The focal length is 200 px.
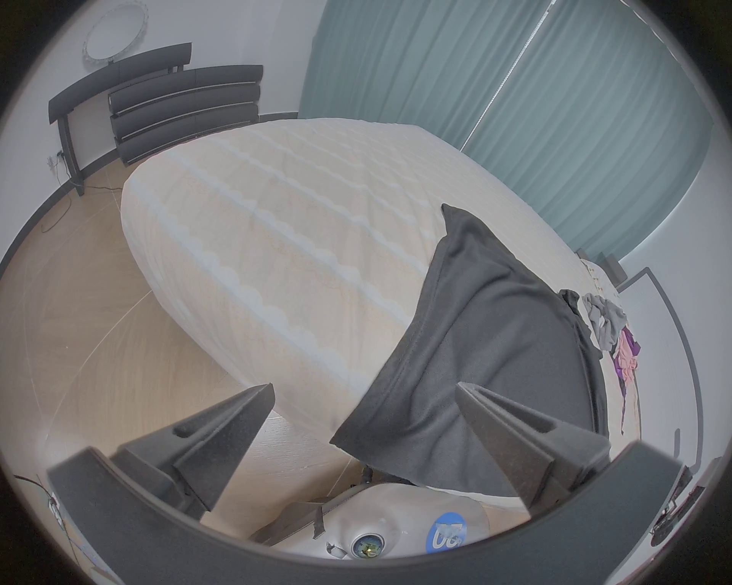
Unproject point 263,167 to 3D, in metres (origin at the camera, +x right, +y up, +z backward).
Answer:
(-0.149, 0.183, -0.239)

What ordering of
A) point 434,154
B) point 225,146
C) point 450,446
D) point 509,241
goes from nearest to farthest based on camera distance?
point 450,446
point 225,146
point 509,241
point 434,154

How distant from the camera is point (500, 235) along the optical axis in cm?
40.0

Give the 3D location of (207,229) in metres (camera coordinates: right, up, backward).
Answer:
(-0.161, 0.065, -0.162)

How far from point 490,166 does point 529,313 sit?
4.953 feet

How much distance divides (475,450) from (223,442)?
0.19m

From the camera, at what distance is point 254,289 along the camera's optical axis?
0.15 metres

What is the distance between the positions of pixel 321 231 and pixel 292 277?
68 mm

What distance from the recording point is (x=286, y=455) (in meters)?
0.39

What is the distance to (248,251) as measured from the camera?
16.7cm

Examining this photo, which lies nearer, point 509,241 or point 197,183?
point 197,183

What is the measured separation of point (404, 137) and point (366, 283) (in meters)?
0.77

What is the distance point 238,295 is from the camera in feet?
0.49

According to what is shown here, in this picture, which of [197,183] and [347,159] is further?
[347,159]

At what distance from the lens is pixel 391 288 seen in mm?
201

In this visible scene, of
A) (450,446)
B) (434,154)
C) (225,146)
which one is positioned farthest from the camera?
(434,154)

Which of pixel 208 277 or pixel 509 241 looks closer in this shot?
pixel 208 277

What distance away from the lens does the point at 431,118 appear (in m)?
1.16

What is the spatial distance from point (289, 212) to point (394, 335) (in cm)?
17.5

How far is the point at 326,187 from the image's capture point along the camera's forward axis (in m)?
0.26

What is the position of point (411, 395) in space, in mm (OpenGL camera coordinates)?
(38, -84, -148)

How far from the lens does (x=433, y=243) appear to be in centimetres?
27.0

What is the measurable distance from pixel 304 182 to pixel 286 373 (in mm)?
244
